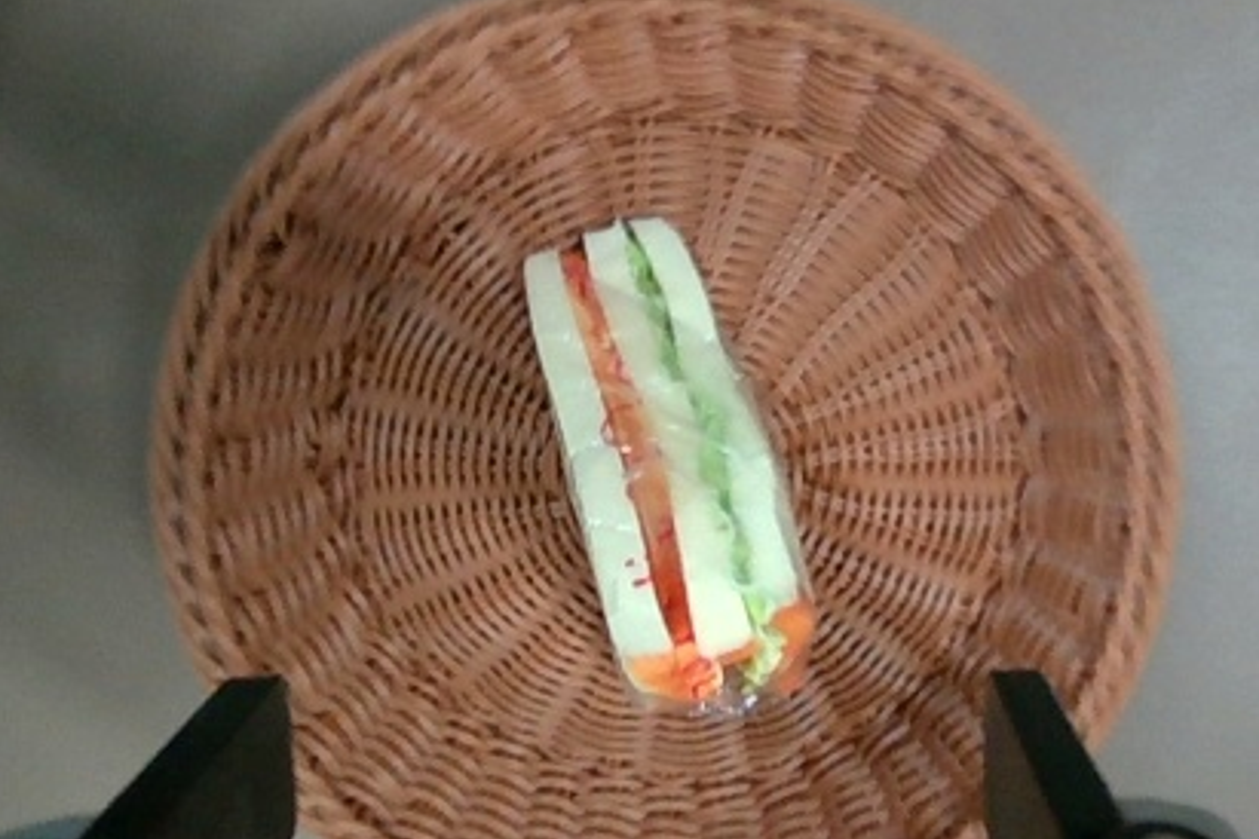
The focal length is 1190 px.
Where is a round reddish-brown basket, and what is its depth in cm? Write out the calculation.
Pixel: (966, 378)
Opposite edges: (316, 829), (1010, 98)
Size in pixels = sqrt((1010 - 316)^2 + (829 - 98)^2) = 1008 px
True size ≈ 29.3 cm
Distance = focal length * true size / size in pixels = 1190 * 29.3 / 1008 = 34.6 cm
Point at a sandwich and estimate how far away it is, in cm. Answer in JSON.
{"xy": [666, 470], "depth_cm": 29.5}
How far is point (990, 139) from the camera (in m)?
0.330
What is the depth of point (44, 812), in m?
0.409
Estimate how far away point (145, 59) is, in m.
0.381
